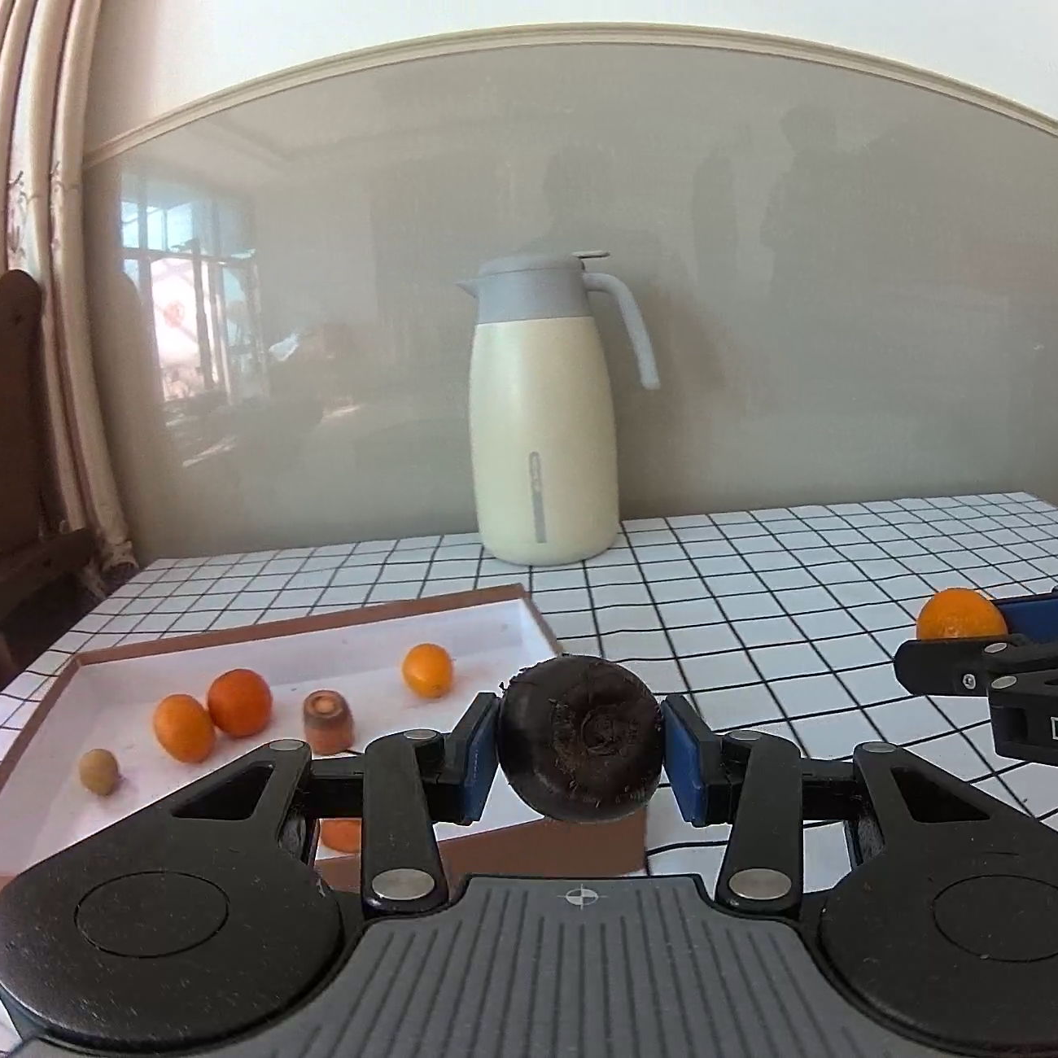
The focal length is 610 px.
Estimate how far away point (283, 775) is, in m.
0.08
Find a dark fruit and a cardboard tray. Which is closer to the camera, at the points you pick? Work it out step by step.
Dark fruit: pixel (580, 729), depth ≈ 12.4 cm
Cardboard tray: pixel (295, 659), depth ≈ 36.7 cm
Compare the depths: 12.4 < 36.7
Closer: dark fruit
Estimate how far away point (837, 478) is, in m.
0.68
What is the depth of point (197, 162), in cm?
49.4
